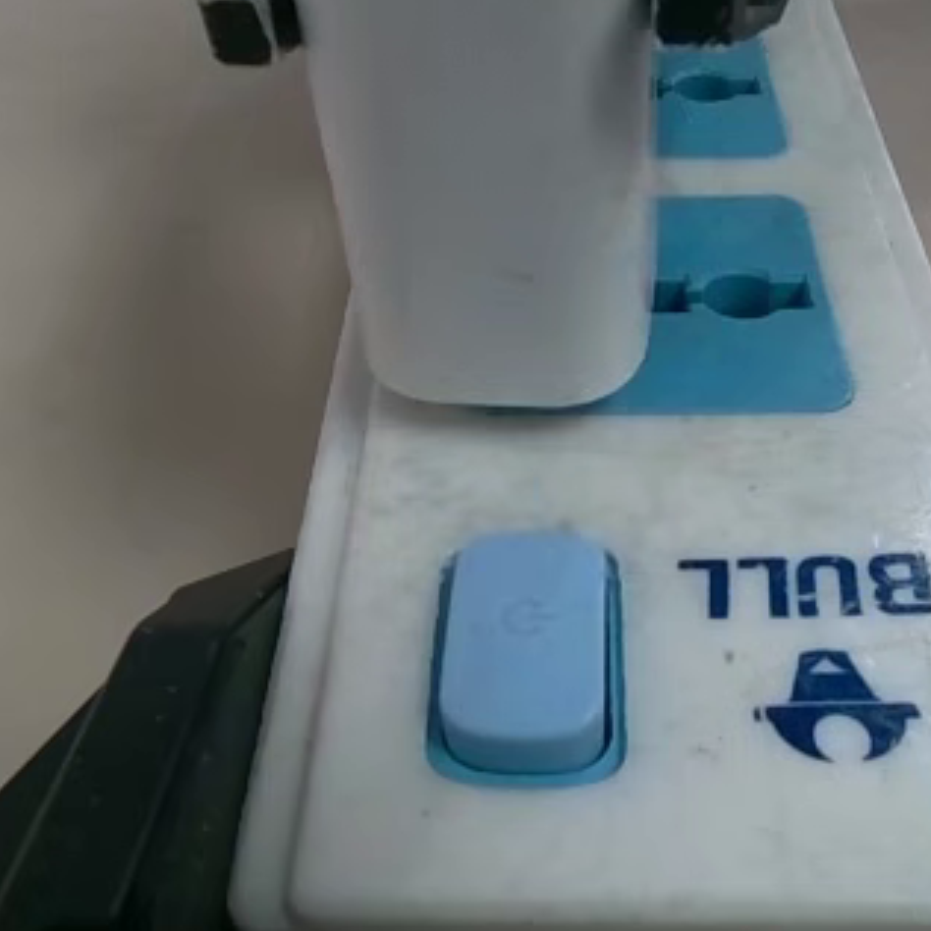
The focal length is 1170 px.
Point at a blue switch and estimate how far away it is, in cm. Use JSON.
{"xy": [522, 708], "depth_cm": 7.6}
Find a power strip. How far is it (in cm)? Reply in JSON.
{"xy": [849, 852], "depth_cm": 7.2}
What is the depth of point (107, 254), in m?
0.167
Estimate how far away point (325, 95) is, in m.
0.076
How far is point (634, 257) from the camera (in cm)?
9.1
